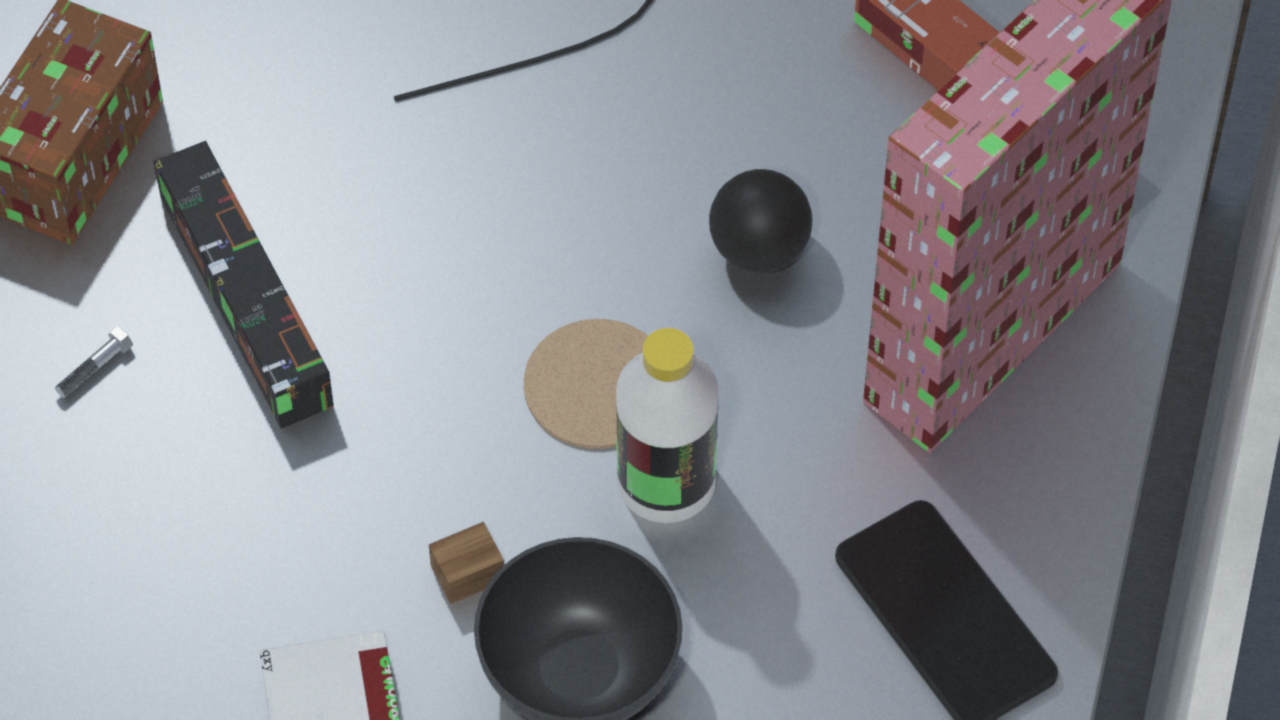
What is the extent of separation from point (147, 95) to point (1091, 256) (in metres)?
0.626

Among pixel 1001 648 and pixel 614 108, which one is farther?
pixel 614 108

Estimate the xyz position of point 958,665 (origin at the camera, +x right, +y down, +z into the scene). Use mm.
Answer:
(193, 185, 2373)

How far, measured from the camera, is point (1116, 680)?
3.342 metres

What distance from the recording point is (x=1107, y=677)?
3344 mm

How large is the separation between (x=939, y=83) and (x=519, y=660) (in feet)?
1.667

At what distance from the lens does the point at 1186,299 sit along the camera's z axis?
354.5 centimetres

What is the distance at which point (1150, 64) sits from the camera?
7.656 feet

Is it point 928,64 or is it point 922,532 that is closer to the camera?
point 922,532

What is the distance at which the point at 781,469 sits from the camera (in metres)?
2.454

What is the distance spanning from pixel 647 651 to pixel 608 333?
0.234 metres

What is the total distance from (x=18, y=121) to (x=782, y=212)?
490 millimetres

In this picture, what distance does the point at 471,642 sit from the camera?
239.0cm

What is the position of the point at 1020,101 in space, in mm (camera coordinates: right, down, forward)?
(218, -148, 2241)

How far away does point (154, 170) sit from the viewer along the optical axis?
257.3 cm

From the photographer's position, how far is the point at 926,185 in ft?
7.333
